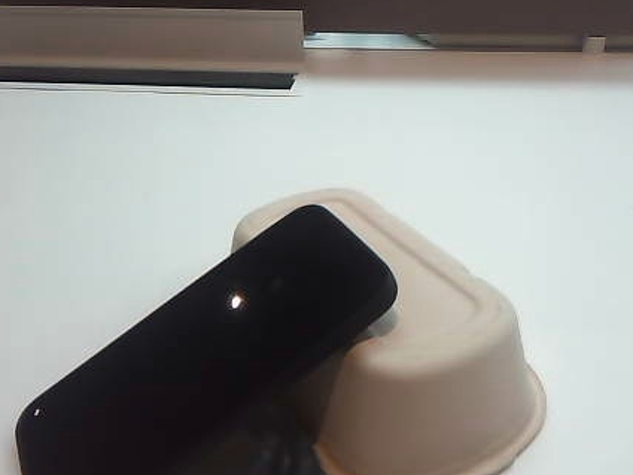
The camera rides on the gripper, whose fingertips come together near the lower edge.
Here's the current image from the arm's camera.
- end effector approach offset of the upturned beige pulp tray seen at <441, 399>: 12 cm
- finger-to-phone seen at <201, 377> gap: 19 cm
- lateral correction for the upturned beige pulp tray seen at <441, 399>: Right
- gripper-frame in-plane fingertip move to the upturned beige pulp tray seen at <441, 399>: Right: 4 cm, down: 12 cm
